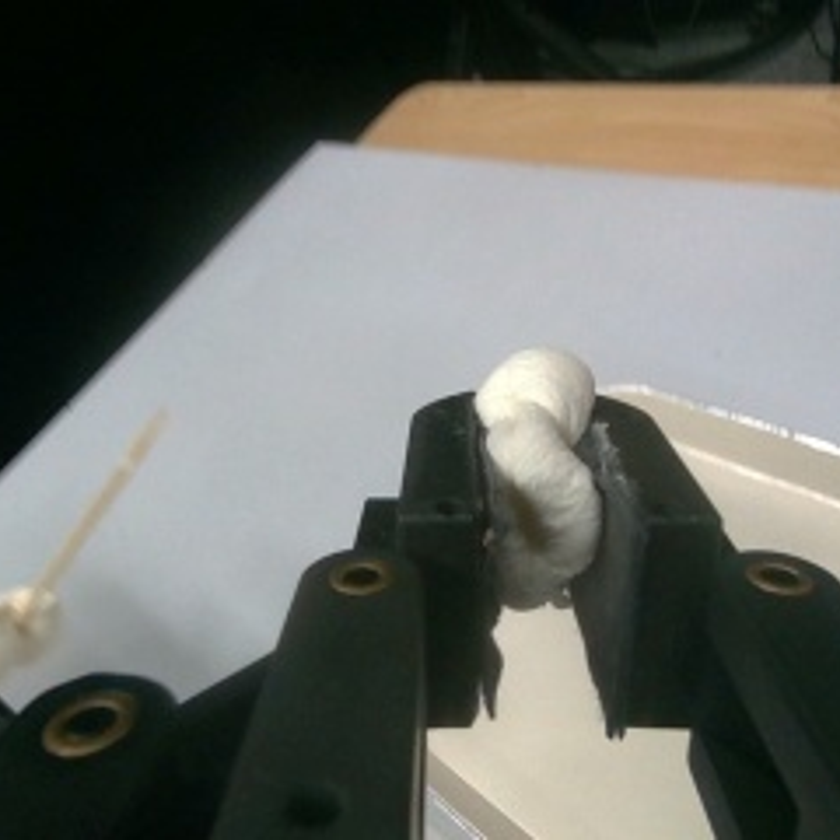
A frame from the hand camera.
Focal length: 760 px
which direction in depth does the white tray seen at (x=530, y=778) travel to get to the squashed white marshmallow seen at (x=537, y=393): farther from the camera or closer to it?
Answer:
closer
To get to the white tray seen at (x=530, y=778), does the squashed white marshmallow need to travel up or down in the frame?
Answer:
down
